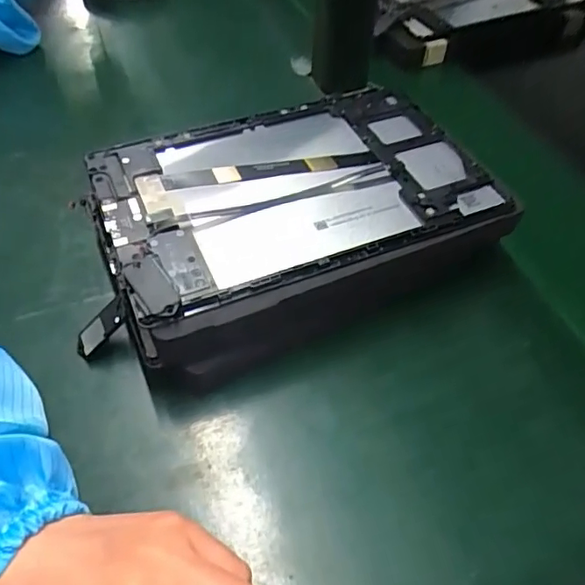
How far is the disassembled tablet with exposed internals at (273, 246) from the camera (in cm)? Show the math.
Endpoints: (80, 332), (515, 225)
Actual size ≈ 29.8 cm
Size in the image = sqrt((515 - 80)^2 + (332 - 225)^2) = 448 px
Focal length ≈ 550 px
Distance = focal length * actual size / size in the image = 550 * 29.8 / 448 = 36.6 cm
